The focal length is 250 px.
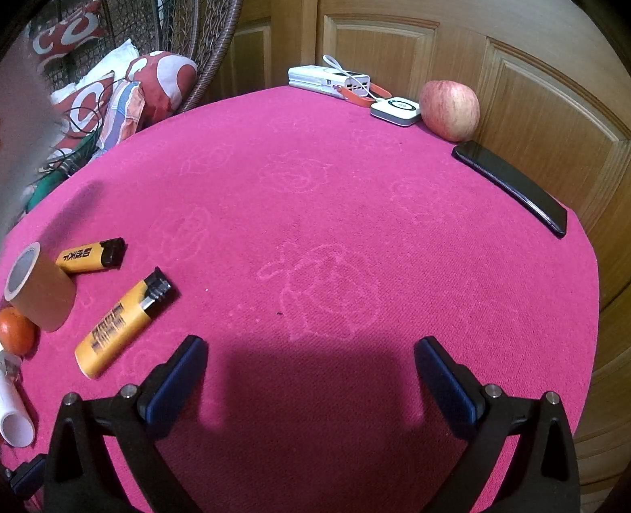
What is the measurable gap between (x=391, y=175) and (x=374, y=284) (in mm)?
114

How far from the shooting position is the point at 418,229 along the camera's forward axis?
0.161m

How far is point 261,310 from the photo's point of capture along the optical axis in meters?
0.123

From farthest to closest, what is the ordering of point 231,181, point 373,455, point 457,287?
point 231,181 > point 457,287 > point 373,455

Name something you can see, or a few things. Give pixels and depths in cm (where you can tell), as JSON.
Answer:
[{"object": "smaller orange lighter", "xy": [90, 257]}, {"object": "black phone", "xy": [511, 186], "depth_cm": 19.4}, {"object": "white power bank", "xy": [330, 81], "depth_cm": 33.5}, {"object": "large orange lighter", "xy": [120, 323], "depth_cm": 9.8}, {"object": "apple", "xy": [449, 109], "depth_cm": 22.5}, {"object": "brown tape roll", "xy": [39, 291]}]

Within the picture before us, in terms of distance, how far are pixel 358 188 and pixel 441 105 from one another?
0.177 meters

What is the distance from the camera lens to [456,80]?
0.247m

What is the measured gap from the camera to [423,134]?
26.7cm

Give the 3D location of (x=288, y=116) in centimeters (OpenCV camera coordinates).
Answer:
(-3.5, -18.4, 28.8)

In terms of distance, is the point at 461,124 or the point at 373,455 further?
the point at 461,124

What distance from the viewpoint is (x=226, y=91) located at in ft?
2.117

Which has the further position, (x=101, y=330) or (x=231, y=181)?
(x=231, y=181)

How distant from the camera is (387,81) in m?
0.337

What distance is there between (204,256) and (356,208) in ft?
0.352

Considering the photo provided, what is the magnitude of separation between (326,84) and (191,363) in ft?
1.404

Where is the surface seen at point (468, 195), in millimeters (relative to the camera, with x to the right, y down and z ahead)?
(139, -56, 190)

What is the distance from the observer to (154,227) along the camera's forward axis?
0.159 meters

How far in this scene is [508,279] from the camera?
0.136 m
